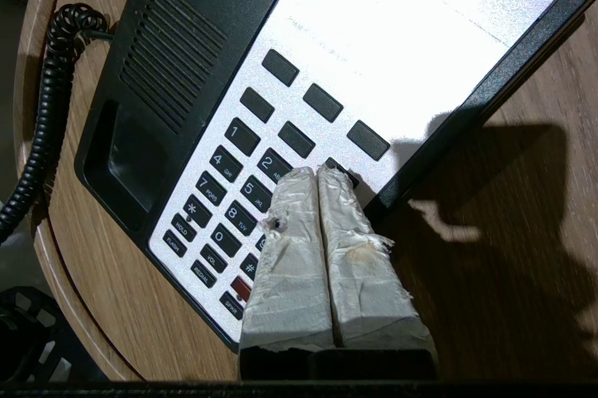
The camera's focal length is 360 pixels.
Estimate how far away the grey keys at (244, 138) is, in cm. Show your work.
Actual span ≈ 1.6 cm
Endpoints: (229, 125), (255, 148)
Span in the image = √((255 - 229)² + (148 - 125)²) = 35 px
Distance = focal length · actual span / span in the image = 360 · 1.6 / 35 = 16.5 cm
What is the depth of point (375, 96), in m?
0.13
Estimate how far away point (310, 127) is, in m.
0.14
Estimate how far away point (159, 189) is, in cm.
18.9
